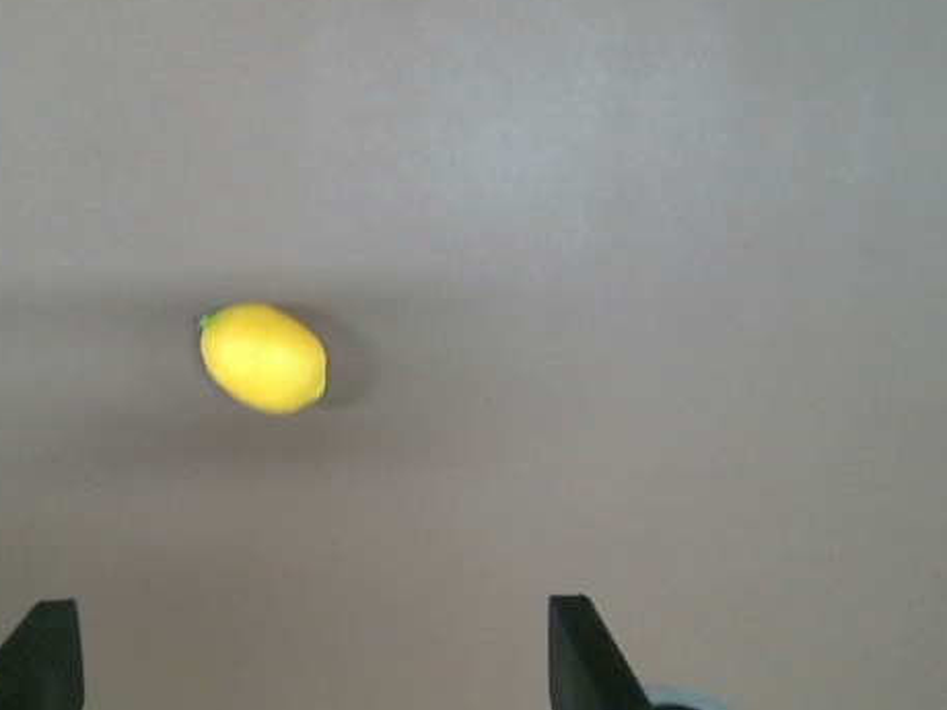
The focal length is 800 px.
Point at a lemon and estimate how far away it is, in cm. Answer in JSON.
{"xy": [262, 355], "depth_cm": 50.4}
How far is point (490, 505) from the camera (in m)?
0.565
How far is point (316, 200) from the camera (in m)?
0.538
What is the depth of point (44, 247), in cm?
55.1
